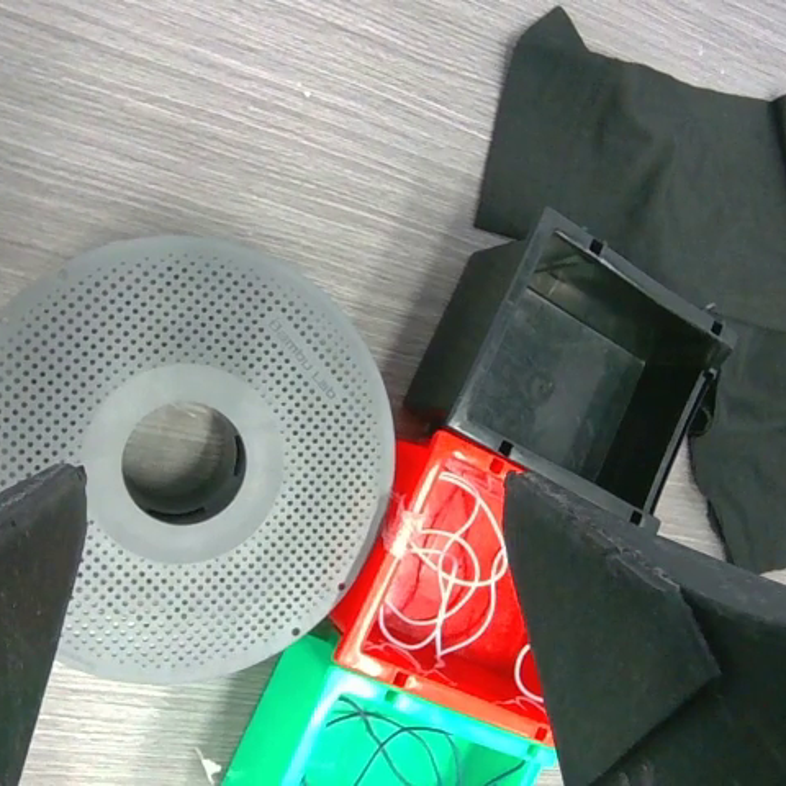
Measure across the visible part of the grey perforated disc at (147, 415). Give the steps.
True size ≈ 19.7 cm
Opposite edges: (44, 279), (308, 629)
Size in the image = √((308 - 44)² + (629 - 279)²) = 438 px
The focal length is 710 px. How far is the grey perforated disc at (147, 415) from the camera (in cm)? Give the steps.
Distance = focal length × true size / size in the image = 710 × 19.7 / 438 = 31.9 cm
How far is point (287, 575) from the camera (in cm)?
33.0
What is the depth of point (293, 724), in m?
0.345
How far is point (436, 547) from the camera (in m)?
0.425
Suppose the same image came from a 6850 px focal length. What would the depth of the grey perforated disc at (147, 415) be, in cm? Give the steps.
Distance = focal length × true size / size in the image = 6850 × 19.7 / 438 = 308.1 cm
